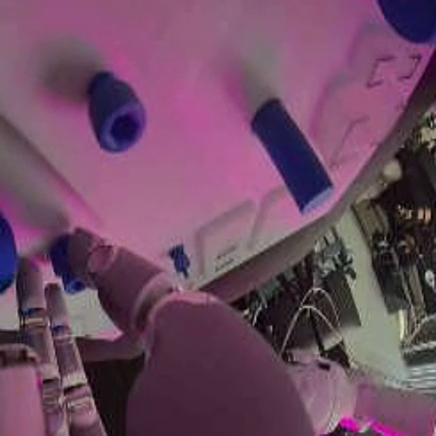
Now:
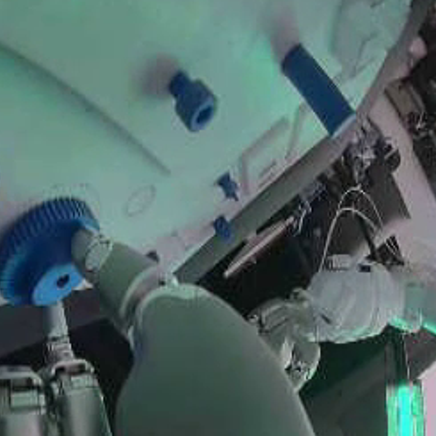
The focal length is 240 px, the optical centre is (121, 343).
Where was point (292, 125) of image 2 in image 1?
[258, 211]
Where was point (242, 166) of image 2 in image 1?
[198, 242]
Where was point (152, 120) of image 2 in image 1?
[59, 128]
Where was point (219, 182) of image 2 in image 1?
[171, 253]
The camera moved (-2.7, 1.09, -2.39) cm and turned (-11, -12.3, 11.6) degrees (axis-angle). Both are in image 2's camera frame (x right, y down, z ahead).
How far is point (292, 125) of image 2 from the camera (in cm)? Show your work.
In image 1: (258, 211)
Lens distortion: too large to triangulate
Estimated depth ~ 14.9 cm
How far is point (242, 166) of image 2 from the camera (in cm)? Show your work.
In image 1: (198, 242)
Lens distortion: too large to triangulate
Estimated depth ~ 17.5 cm
